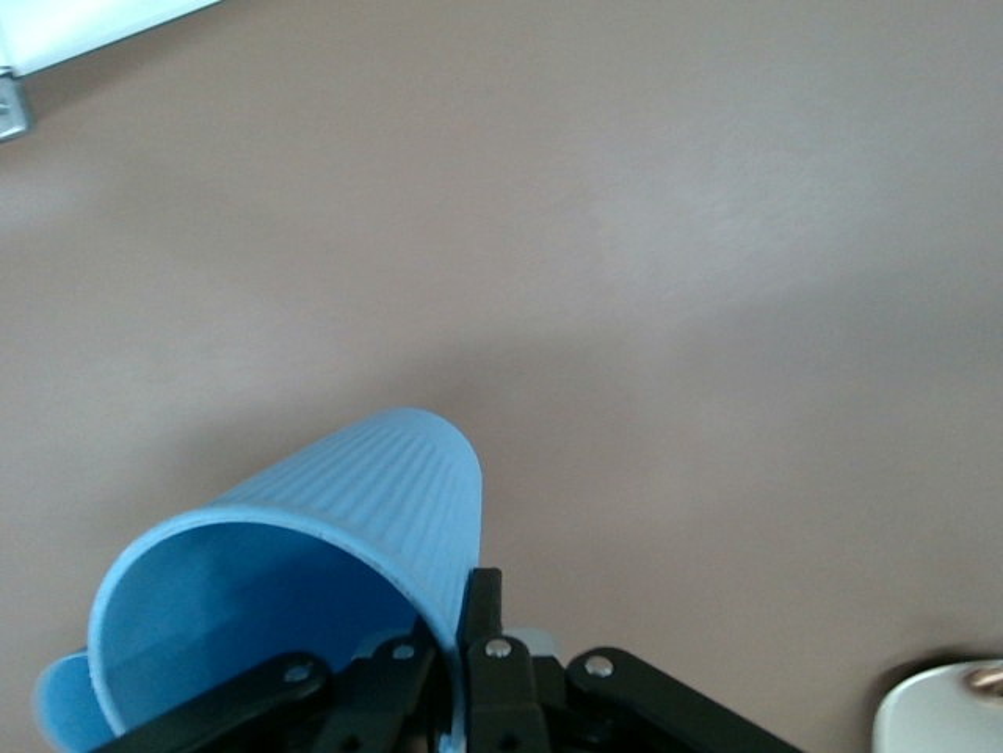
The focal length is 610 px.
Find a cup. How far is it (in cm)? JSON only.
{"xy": [350, 540], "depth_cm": 11.6}
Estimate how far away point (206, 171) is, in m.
0.462
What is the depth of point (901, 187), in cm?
40.6
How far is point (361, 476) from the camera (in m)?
0.145
